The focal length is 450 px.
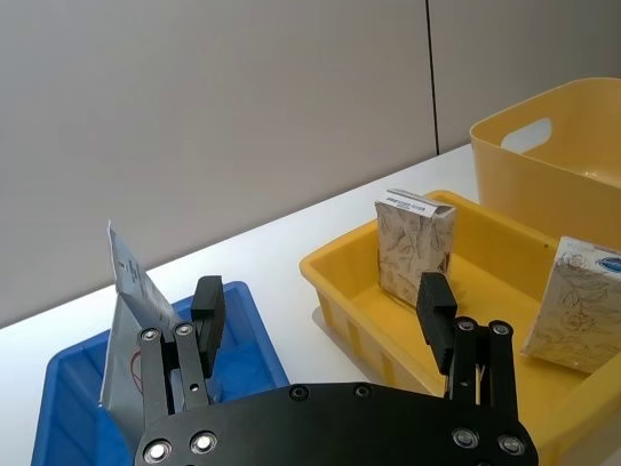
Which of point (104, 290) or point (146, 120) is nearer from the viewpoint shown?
point (146, 120)

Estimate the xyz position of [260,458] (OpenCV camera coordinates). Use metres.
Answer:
(-0.012, 0.055, 0.109)

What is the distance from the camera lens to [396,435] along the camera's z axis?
0.114 meters

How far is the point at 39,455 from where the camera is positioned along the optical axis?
326 millimetres

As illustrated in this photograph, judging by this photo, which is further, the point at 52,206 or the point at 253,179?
the point at 253,179

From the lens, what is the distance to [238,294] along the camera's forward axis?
42.8 cm

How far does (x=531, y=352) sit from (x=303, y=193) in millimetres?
374

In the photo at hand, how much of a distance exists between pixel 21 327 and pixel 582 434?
60.7 cm

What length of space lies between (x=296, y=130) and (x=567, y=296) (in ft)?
1.272

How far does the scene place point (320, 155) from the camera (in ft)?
2.068

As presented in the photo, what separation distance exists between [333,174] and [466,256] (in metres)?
0.236

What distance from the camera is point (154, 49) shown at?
46.6 centimetres

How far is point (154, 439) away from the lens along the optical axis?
114mm

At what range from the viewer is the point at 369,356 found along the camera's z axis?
1.328 ft

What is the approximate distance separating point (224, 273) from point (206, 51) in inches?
10.42

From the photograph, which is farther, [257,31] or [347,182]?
[347,182]

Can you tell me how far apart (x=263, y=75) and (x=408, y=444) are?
0.496 metres

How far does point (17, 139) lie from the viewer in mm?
441

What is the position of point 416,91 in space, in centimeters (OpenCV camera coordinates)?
(15.6, -20.8, 66.3)

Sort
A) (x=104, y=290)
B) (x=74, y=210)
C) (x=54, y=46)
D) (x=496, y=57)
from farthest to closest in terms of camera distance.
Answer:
(x=496, y=57), (x=104, y=290), (x=74, y=210), (x=54, y=46)

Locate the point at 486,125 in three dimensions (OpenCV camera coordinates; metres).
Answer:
(0.198, -0.121, 0.506)

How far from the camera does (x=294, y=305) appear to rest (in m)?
0.505

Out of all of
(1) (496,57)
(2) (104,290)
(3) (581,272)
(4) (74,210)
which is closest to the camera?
(3) (581,272)
